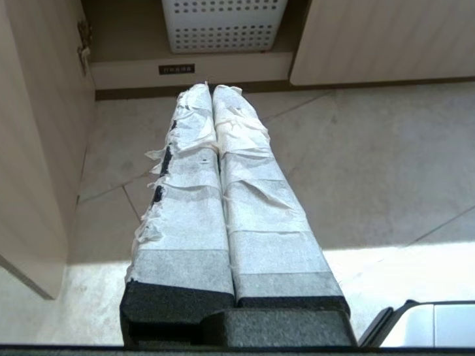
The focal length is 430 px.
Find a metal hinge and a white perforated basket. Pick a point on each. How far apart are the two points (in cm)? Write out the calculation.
Metal hinge: at (83, 27), depth ≈ 78.1 cm
White perforated basket: at (223, 5), depth ≈ 78.6 cm
Gap in the image plane ≈ 25.9 cm
Depth gap = 78.6 - 78.1 = 0.5 cm
Distance = √(gap in the image plane² + depth gap²) = √(25.9² + 0.5²) = 25.9 cm
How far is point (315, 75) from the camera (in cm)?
85.1
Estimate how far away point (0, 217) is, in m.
0.476
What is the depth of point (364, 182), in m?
0.798
